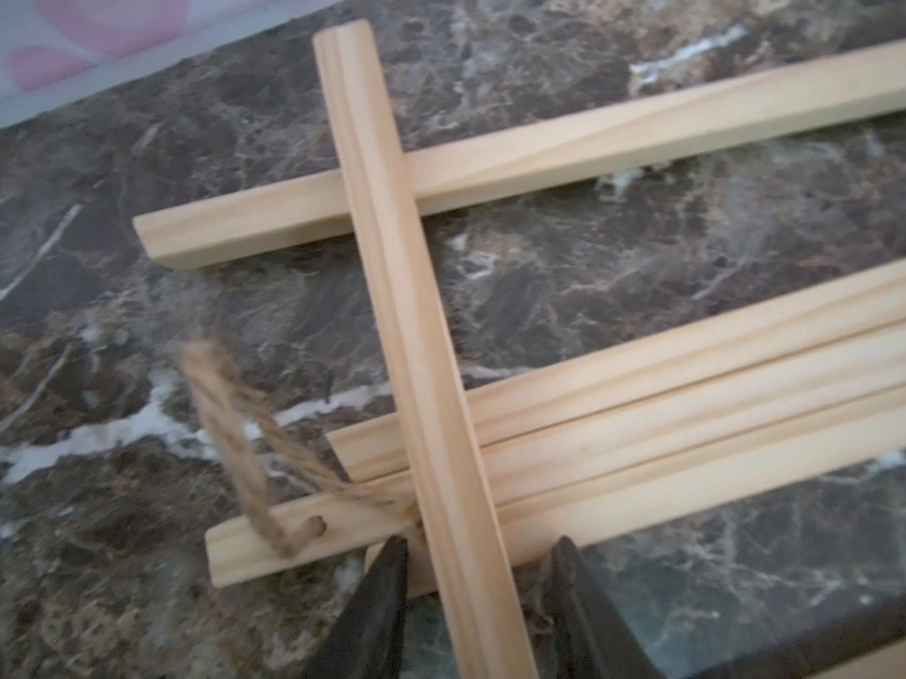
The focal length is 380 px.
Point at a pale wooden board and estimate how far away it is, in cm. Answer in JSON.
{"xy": [492, 649], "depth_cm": 8.0}
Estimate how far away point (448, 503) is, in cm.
8.4
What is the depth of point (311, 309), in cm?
12.6
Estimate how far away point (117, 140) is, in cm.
14.2
